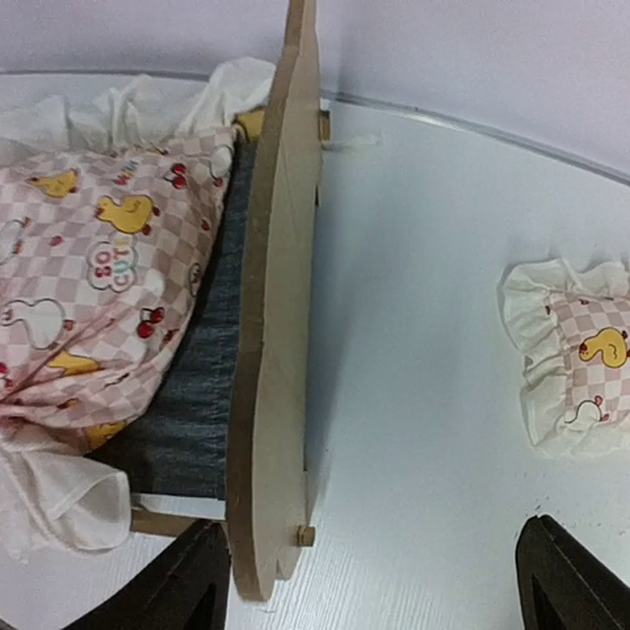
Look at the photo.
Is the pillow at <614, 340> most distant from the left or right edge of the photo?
left
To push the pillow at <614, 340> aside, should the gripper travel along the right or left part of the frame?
right
